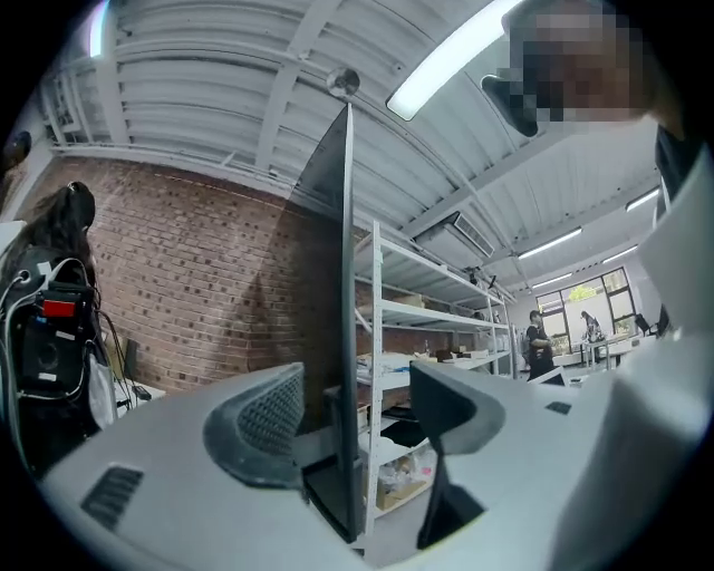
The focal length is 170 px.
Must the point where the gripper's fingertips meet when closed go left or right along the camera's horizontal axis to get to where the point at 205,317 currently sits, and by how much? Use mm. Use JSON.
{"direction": "left", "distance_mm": 1086}

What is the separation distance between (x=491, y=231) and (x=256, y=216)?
327.8 centimetres

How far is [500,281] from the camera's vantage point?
13.268 feet

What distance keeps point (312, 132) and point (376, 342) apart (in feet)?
6.010

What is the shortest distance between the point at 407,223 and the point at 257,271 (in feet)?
6.815

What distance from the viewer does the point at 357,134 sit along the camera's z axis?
1245mm

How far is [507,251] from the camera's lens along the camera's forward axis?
244.7cm

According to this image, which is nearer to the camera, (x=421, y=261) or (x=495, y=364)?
(x=421, y=261)

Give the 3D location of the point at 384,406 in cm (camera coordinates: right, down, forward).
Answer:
(23.9, 114.7, 135.4)

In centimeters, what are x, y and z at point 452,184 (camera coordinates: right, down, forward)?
(110.2, -117.1, 166.0)

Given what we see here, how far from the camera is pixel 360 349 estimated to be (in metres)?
1.487

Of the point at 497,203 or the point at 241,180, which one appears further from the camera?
the point at 497,203

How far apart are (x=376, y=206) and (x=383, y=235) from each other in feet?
1.327

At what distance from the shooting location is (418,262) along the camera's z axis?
1.288 m

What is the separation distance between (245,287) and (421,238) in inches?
87.09

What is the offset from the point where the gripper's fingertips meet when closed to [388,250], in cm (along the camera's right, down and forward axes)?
(20.5, -29.1, 105.6)

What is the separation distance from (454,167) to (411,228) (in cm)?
107.7

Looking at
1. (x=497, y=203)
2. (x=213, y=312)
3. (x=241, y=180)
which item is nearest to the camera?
(x=213, y=312)

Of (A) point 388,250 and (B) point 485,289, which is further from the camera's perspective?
(B) point 485,289

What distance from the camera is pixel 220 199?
118.1cm

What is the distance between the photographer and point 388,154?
1424 millimetres

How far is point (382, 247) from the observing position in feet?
3.638

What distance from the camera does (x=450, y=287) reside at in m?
1.787

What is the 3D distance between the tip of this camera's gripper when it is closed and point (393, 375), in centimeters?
98.4

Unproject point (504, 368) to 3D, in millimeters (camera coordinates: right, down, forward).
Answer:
(3116, 1815, 2683)

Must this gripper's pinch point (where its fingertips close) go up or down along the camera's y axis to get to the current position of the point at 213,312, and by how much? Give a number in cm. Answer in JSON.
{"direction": "down", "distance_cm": 15.5}

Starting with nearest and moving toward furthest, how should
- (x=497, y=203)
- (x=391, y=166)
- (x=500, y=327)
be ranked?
(x=391, y=166) < (x=497, y=203) < (x=500, y=327)
